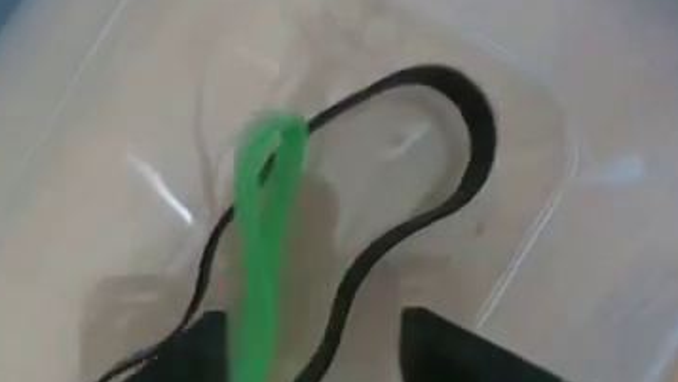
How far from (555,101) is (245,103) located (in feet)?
0.255

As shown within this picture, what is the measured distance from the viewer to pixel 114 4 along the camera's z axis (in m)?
0.147

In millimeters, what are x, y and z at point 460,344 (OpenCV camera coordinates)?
(17, 22, 90)

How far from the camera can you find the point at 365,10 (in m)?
0.159

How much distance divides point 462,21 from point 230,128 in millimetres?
64

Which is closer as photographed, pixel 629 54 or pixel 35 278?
pixel 35 278

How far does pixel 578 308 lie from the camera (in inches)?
6.40

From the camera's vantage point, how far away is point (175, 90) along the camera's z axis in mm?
152

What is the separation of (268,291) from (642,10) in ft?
0.385

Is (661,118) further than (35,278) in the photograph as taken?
Yes

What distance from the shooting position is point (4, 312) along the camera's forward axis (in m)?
0.144

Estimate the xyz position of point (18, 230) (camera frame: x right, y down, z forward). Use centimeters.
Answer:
(-8.1, 1.0, 14.5)

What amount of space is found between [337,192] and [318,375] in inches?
1.81

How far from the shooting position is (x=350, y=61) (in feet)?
0.518

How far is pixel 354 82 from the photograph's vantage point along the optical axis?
158 mm

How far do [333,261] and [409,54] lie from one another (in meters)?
0.055

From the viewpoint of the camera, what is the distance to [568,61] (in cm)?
16.5

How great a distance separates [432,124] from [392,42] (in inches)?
0.90

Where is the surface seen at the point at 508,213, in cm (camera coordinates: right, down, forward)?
(4.2, 0.6, 16.1)

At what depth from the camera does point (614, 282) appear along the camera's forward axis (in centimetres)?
16.4
